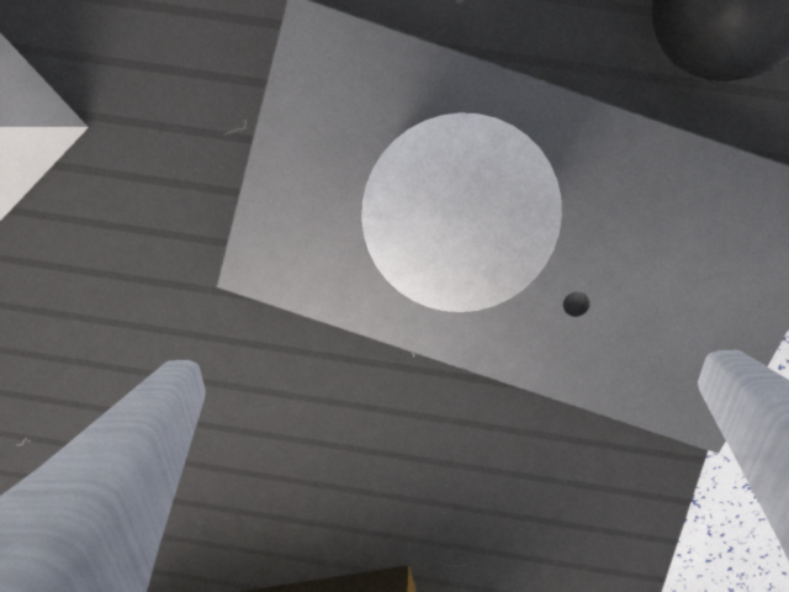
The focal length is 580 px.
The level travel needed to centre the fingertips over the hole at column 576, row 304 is 1.6 inches.
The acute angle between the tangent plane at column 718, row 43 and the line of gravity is 40°.
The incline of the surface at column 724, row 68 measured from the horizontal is 68°.
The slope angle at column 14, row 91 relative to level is 90°.
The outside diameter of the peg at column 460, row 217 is 1.7 inches.
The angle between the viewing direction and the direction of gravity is 16°.
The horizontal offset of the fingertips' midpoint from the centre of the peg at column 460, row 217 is 1.0 inches.
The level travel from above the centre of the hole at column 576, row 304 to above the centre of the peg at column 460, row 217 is 2.0 inches.
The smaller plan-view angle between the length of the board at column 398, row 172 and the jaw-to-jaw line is 19°.
